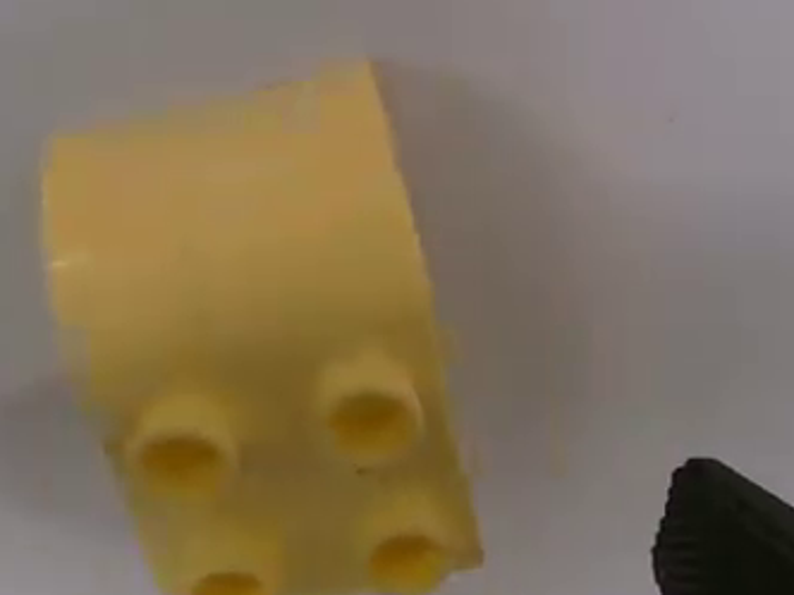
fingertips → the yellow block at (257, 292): 1 in
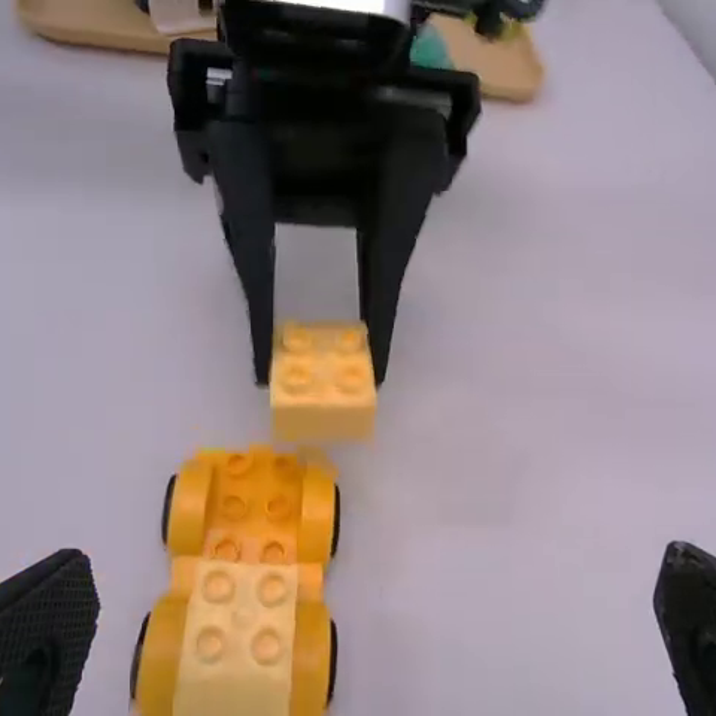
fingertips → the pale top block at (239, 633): 4 in
